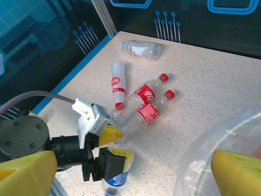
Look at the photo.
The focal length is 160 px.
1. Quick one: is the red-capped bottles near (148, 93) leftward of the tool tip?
nope
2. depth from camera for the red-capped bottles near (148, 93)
roughly 0.524 m
